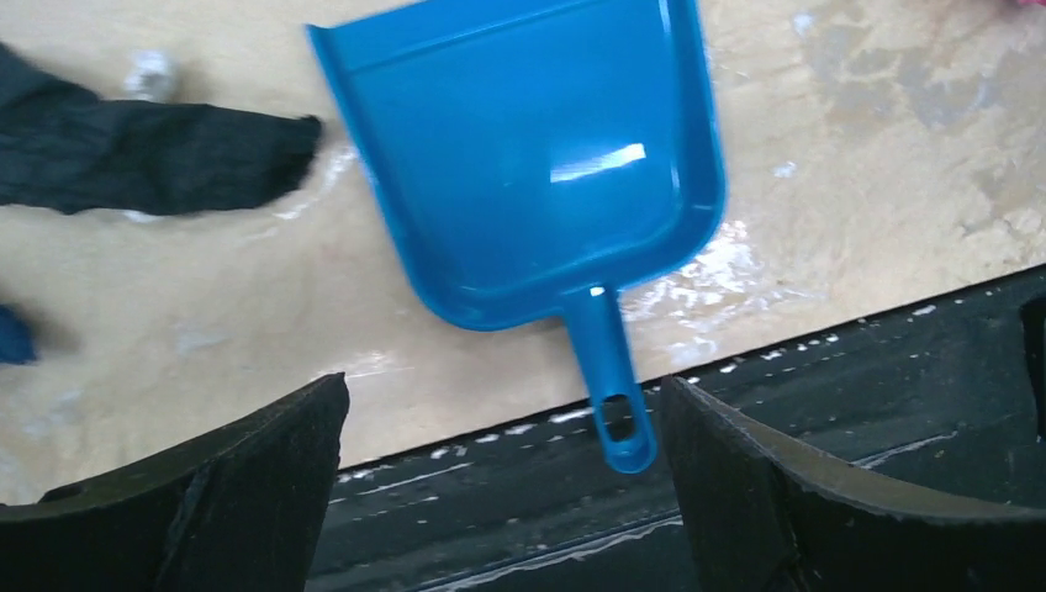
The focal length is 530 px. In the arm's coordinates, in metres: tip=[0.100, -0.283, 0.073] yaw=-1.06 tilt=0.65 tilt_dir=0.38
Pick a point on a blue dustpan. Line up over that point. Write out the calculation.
Blue dustpan: at (532, 160)
Where the gripper would land: (494, 336)
Gap right in the image ≈ 0.015 m
Gap up in the image ≈ 0.065 m
Image right, in the arm's axes = (cos(yaw), sin(yaw)) = (cos(-1.06), sin(-1.06)) = (0.489, -0.872)
Image up, in the arm's axes = (-sin(yaw), cos(yaw)) = (0.872, 0.489)
Move = gap right · image right + gap up · image up = 0.015 · (0.489, -0.872) + 0.065 · (0.872, 0.489) = (0.064, 0.019) m
New position = tip + move = (0.100, -0.283) + (0.064, 0.019) = (0.164, -0.264) m
Length of the move = √(0.064² + 0.019²) = 0.067 m
Lined up before moving (within 0.02 m)? 0.067 ≥ 0.02, so no
